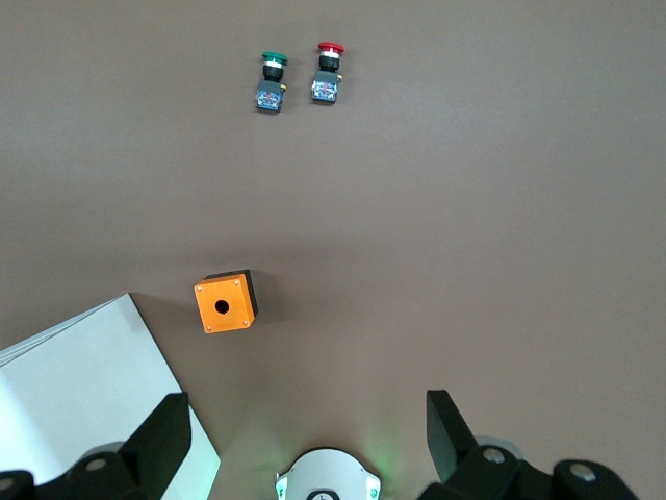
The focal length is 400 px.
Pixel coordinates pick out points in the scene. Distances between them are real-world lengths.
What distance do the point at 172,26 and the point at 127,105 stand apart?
13.6cm

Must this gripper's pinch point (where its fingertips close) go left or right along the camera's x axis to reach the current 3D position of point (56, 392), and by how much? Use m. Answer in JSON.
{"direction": "left", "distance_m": 0.306}

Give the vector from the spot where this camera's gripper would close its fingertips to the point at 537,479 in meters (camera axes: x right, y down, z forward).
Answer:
(0.062, -0.001, -0.062)

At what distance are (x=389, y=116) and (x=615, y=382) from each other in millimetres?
589

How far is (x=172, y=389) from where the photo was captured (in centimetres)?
67.8

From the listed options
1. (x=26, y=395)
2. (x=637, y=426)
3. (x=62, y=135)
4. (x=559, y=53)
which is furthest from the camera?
(x=637, y=426)

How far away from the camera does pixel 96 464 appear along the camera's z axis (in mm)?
103

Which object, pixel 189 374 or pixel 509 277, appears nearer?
pixel 509 277

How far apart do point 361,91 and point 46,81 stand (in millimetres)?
480

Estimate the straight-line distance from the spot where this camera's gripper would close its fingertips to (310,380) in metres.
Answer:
0.559

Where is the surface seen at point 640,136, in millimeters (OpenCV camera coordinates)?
(458, -172, 599)

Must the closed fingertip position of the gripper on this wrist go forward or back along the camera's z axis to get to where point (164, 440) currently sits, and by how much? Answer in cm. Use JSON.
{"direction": "back", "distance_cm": 3.7}

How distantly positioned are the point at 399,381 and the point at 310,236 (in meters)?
0.293

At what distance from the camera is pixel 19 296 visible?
680 millimetres

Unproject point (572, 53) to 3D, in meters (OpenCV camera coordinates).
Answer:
(0.344, -0.287, 0.578)

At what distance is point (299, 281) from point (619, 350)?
54.9 centimetres

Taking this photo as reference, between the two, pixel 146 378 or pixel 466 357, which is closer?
pixel 146 378

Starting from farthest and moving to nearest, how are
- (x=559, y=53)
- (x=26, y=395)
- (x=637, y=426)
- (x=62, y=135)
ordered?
(x=637, y=426)
(x=62, y=135)
(x=559, y=53)
(x=26, y=395)

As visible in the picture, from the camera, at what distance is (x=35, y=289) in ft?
2.219

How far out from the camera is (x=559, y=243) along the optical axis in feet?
2.086

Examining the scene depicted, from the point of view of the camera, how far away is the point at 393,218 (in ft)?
2.087

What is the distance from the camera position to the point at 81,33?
59.3cm

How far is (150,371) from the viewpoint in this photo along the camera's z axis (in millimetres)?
637

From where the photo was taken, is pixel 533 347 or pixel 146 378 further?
pixel 533 347

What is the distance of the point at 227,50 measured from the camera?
592 mm

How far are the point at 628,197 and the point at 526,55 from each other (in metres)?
0.269

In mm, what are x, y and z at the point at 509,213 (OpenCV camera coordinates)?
(272, -60, 628)
